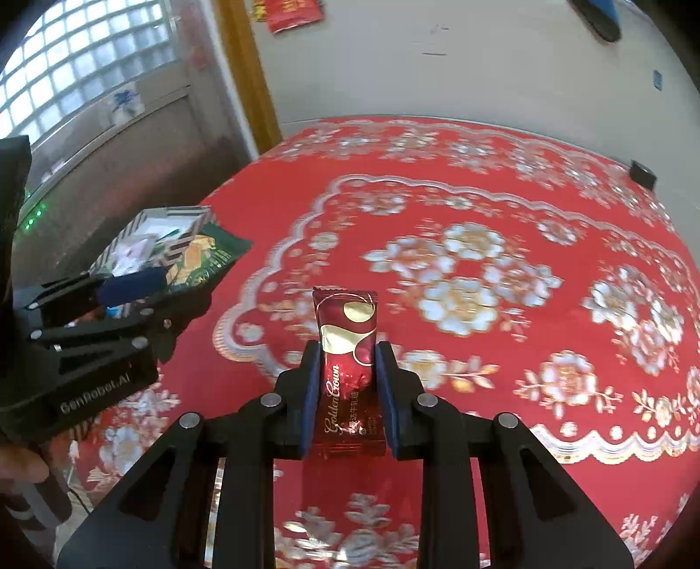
Pixel [196, 370]: more than 0.4m from the lens or not? Answer yes or no. no
In the actual world, pixel [407, 217] is how far from pixel [211, 84]? Looks like 0.639m.
quick q: pixel [270, 205] farther from cam than pixel [223, 333]? Answer yes or no. yes
Say which is more distant from the camera: pixel [260, 383] or pixel [211, 84]. Pixel [211, 84], it's more distant.
